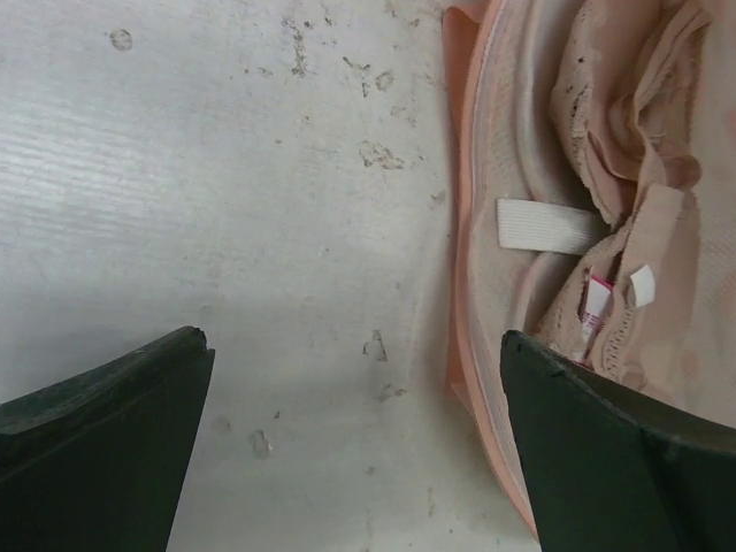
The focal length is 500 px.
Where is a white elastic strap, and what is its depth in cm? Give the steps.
Position in the image: (538, 227)
Edges: (549, 251), (553, 204)
Apparent span = √((553 - 549)² + (251 - 204)²) = 47 px
Actual span ≈ 2.2 cm
Depth = focal length × actual span / apparent span = 500 × 2.2 / 47 = 23.4 cm
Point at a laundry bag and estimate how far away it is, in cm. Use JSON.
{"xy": [657, 115], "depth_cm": 23.8}
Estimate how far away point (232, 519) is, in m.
0.179
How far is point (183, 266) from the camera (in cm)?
16.8
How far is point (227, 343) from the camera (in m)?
0.176
